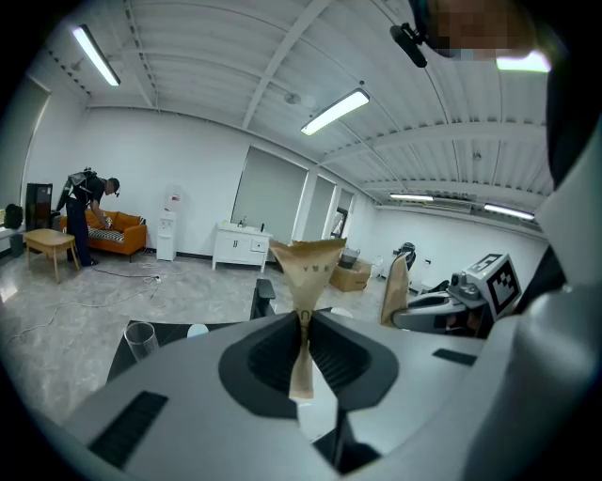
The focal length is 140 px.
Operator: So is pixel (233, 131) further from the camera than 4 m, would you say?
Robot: no
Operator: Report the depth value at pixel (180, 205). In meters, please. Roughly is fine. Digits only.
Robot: 2.0
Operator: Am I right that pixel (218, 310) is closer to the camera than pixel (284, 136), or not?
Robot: yes
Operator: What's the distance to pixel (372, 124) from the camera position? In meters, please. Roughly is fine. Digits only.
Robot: 1.7
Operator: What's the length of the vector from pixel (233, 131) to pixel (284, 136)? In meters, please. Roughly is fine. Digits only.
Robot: 1.1
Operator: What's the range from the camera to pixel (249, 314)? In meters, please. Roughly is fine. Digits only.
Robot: 1.5
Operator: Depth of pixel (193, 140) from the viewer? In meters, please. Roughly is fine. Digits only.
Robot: 2.0
